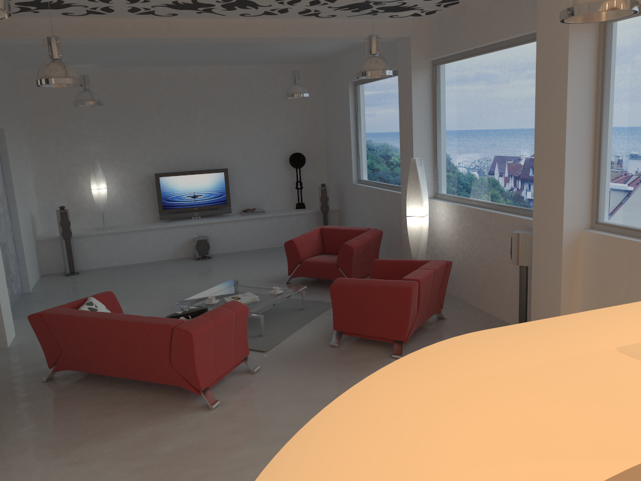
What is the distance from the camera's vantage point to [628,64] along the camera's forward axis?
14.5 ft

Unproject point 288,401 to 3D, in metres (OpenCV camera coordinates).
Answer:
(-0.26, 1.34, 4.61)

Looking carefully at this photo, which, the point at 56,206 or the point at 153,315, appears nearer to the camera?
the point at 153,315

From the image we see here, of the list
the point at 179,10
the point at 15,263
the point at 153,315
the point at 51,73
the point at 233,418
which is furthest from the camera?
the point at 15,263

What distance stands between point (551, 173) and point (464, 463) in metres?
4.57

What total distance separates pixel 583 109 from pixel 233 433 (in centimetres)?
390

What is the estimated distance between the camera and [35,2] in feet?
16.9

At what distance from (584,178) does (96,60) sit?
7.63m

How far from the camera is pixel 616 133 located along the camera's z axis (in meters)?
4.61

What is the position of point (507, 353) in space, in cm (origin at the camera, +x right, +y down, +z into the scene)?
(38, 23, 111)

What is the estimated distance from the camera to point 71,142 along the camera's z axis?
9.98m

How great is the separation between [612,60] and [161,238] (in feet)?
25.7

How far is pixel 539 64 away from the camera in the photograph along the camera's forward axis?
16.1 feet

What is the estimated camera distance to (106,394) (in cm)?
494

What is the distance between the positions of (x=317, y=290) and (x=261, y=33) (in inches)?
135

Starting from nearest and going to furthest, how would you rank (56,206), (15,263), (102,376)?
1. (102,376)
2. (15,263)
3. (56,206)

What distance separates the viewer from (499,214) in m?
6.05

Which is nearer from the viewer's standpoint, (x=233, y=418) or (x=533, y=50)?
(x=233, y=418)

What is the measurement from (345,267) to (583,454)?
6.73 meters

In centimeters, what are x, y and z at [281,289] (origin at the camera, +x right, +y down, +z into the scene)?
(-48, 61, 685)

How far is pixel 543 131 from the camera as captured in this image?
4.96 m

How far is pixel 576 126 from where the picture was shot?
15.5 feet

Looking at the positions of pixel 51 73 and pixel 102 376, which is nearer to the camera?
pixel 51 73
